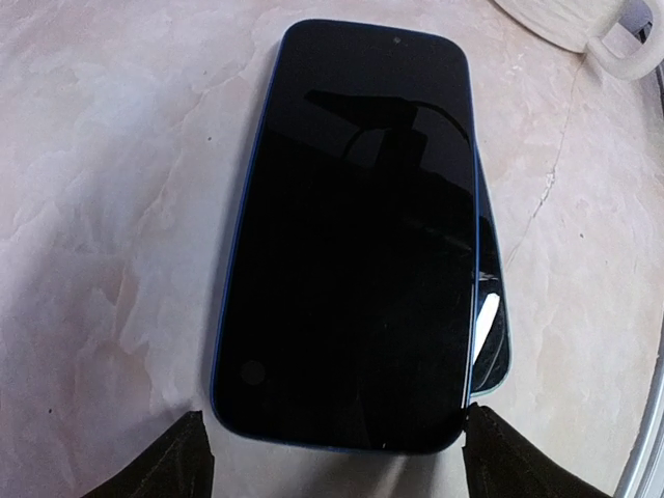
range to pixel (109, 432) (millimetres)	91
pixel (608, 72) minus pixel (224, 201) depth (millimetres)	42
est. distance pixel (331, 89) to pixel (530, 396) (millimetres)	133
